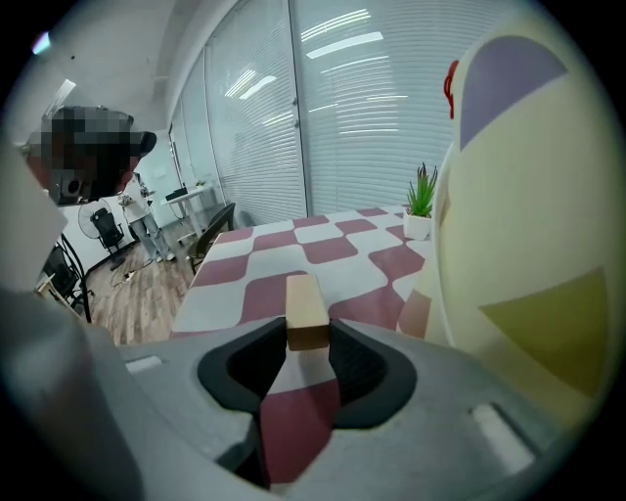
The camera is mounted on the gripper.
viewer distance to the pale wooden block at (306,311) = 115 millimeters.
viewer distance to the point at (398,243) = 243 millimeters.
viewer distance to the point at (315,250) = 243 millimeters.
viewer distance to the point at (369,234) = 277 millimeters.
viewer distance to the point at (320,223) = 332 millimeters.
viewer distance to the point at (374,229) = 292 millimeters.
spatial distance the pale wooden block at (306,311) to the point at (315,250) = 137 millimeters.
